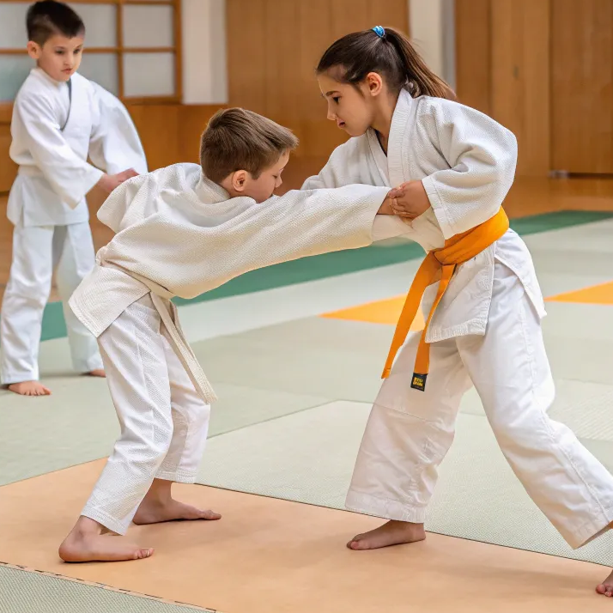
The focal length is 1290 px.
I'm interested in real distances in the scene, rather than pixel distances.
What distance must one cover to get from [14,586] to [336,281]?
466 centimetres

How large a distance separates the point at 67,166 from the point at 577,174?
10.2 metres

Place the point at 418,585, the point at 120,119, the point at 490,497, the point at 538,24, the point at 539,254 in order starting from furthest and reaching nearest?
1. the point at 538,24
2. the point at 539,254
3. the point at 120,119
4. the point at 490,497
5. the point at 418,585

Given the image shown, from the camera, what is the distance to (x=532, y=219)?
1011 cm

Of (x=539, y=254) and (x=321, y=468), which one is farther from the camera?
(x=539, y=254)

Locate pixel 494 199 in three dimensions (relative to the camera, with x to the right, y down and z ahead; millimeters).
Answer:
(387, -219, 2634)

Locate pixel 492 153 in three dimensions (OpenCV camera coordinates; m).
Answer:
(0.38, -0.31, 2.60)

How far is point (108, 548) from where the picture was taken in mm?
2858

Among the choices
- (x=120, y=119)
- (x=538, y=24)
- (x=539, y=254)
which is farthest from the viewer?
(x=538, y=24)

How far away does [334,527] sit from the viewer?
10.2 ft

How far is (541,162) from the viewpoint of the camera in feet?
46.7

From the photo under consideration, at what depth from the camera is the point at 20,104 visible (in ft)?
15.5

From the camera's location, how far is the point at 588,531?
262 centimetres

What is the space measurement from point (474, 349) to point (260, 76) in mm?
13601

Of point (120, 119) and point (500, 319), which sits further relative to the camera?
point (120, 119)

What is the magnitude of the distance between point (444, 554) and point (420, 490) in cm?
15

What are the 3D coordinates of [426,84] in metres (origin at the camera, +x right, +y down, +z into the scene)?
(0.26, -0.48, 2.78)

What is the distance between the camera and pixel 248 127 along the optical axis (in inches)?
111

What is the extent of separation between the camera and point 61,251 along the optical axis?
4989 mm

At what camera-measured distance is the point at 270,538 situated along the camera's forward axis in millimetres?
3015

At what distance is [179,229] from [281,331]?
2.89 metres

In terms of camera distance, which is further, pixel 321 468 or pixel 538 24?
pixel 538 24

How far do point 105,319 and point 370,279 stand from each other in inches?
175
